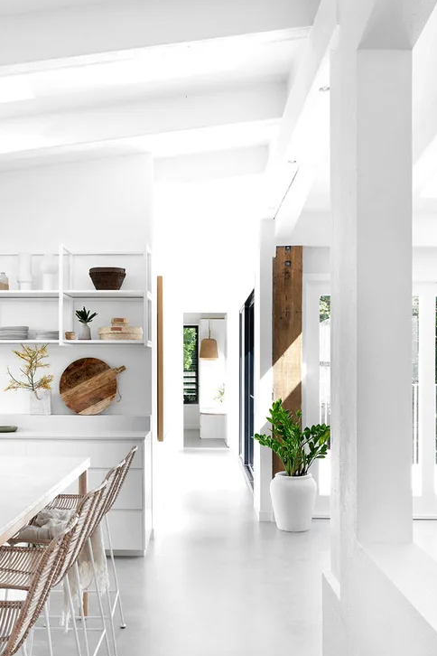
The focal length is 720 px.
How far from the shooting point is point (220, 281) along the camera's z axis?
10.5m

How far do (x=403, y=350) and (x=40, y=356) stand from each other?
358 centimetres

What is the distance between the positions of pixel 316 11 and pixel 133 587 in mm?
3242

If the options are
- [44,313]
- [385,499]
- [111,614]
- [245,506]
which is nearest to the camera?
[385,499]

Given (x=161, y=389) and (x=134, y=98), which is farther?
(x=161, y=389)

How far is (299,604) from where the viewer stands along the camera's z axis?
13.0 feet

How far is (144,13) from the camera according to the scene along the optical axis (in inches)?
128

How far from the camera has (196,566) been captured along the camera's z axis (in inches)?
185

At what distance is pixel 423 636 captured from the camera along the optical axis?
1717 millimetres

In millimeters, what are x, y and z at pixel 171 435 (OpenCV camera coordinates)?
(-710, 1603, 10640)

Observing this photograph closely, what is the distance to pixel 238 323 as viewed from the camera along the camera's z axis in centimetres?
1029

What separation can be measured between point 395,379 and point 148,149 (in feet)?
11.8

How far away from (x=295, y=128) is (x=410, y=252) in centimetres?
167

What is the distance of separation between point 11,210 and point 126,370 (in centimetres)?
152

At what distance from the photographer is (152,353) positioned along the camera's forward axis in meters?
5.53

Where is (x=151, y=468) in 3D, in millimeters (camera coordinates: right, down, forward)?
(-507, 1059, 5341)

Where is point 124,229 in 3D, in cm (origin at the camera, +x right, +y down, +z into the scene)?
(-73, -75, 552)

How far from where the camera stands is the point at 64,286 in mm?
5402

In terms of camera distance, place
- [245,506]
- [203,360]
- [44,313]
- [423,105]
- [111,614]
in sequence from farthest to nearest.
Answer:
[203,360], [245,506], [44,313], [423,105], [111,614]

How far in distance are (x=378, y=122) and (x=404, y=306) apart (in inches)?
24.4

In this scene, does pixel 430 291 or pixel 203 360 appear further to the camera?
pixel 203 360

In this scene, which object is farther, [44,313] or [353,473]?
[44,313]

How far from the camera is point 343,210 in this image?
2.74m
